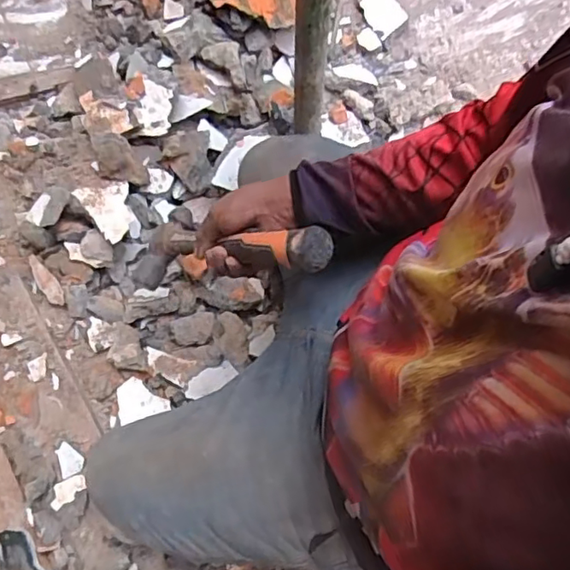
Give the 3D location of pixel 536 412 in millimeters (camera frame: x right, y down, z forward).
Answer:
(91, 46, 205)

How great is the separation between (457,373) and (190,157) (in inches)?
26.57

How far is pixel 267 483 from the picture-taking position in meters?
0.536

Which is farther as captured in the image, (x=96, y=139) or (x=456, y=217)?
(x=96, y=139)

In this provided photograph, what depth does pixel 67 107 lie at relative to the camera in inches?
35.28

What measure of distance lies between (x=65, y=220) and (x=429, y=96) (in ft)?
1.948

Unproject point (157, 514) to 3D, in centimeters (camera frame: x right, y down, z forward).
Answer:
(-13.4, 24.0, 57.8)

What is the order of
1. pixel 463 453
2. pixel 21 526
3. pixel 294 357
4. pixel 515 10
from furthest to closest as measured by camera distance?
1. pixel 515 10
2. pixel 21 526
3. pixel 294 357
4. pixel 463 453

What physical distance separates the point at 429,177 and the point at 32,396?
1.936 feet

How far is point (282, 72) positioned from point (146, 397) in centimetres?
58.2

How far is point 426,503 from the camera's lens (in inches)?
9.71

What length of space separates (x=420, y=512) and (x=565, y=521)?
8.1 cm

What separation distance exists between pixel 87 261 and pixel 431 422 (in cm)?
66.9

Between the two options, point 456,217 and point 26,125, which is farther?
point 26,125

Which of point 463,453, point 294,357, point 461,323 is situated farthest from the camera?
point 294,357

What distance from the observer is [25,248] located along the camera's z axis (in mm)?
837

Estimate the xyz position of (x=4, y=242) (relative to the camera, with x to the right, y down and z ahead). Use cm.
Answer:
(-40.9, -6.1, 83.2)

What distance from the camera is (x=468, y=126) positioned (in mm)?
483

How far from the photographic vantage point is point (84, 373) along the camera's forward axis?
2.600 ft

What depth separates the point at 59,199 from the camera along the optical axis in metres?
0.805

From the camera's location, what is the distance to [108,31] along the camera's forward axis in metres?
0.986

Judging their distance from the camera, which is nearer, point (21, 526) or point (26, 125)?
point (21, 526)

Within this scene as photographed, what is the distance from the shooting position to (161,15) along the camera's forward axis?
976mm
